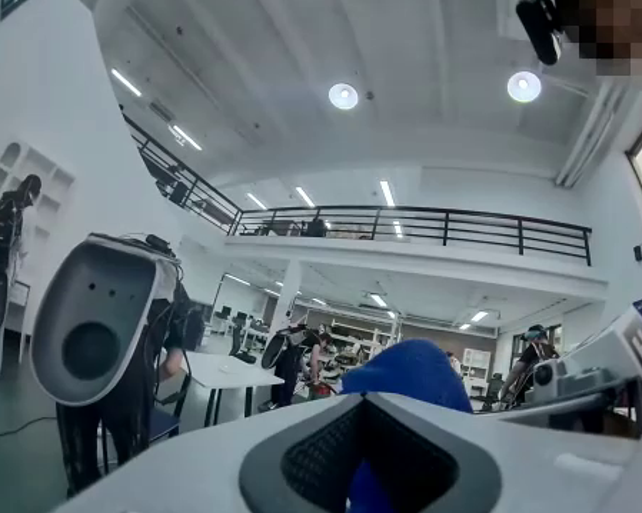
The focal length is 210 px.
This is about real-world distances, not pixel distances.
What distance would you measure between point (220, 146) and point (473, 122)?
6.091 m

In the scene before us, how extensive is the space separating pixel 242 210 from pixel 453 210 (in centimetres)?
485.2

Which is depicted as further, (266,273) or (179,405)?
(266,273)

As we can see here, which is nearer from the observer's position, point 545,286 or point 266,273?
point 545,286

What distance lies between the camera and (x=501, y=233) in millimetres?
2813

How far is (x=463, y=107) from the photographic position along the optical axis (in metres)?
3.239

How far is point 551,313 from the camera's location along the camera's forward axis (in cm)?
297.6

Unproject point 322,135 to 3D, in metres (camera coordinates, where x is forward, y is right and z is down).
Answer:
(4.673, -0.042, -2.728)

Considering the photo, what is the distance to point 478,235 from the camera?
117.48 inches

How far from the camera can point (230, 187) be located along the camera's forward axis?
19.367ft

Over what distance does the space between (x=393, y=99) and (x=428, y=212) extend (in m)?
2.417

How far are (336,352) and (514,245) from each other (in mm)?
3534

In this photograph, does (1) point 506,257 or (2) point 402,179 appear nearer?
(1) point 506,257

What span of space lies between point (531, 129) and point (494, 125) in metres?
0.759

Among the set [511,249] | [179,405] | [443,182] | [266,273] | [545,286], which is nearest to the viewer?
[179,405]

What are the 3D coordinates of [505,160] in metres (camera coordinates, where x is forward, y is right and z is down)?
(3.209, 3.494, -2.070)

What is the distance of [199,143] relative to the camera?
5.670 metres

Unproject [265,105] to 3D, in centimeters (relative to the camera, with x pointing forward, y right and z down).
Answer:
(453.2, -135.0, -341.2)

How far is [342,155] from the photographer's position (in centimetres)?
468.1

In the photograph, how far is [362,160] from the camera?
14.886 ft

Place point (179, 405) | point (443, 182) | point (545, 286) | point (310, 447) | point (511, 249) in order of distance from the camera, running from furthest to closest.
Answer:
point (443, 182), point (511, 249), point (545, 286), point (179, 405), point (310, 447)

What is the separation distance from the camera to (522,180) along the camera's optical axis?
3.119m

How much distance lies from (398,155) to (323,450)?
16.239 ft
